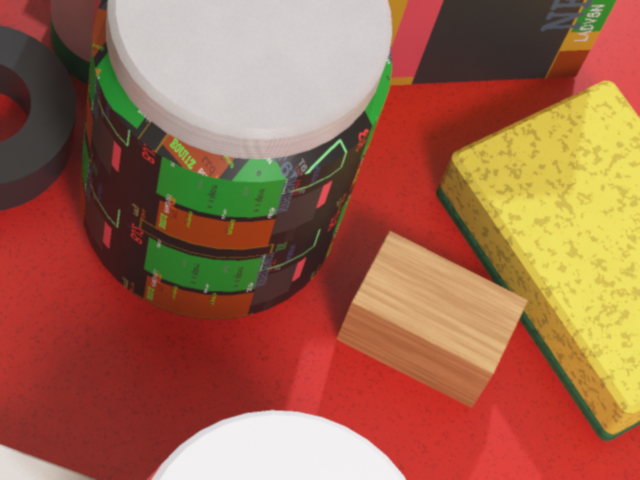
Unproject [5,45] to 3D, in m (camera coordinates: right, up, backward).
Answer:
(-0.104, 0.064, -0.606)

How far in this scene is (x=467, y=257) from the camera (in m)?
0.619

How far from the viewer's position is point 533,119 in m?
0.614

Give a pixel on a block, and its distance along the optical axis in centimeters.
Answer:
[431, 319], 57.4 centimeters

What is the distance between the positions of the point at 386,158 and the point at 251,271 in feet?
0.305

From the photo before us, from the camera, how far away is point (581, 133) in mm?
615

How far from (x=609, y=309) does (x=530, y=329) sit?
0.103 ft

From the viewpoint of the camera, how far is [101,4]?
523 mm

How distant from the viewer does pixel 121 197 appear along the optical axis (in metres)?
0.542

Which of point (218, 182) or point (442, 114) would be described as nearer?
point (218, 182)

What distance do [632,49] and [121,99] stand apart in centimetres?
23.6

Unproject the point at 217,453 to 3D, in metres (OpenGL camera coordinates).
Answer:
(-0.026, -0.054, -0.465)

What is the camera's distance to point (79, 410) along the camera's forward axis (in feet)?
1.882

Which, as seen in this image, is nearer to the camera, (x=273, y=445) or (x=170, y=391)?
(x=273, y=445)

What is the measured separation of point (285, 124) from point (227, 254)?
6.7cm

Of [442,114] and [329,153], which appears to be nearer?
[329,153]

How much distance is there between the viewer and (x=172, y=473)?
0.461m

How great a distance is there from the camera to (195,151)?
50.2 centimetres
